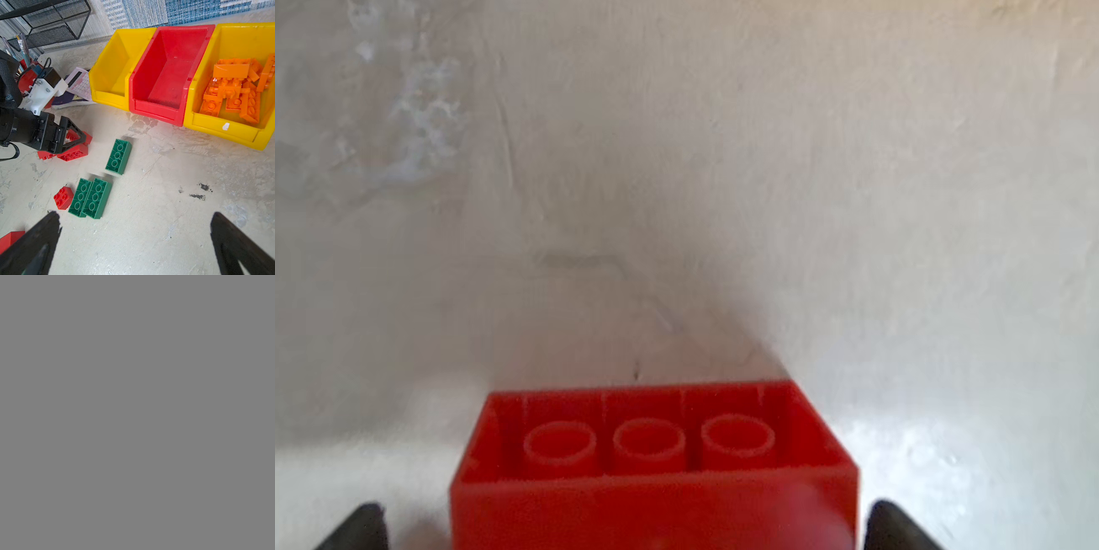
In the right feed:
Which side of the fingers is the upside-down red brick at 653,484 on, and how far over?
0.5 centimetres right
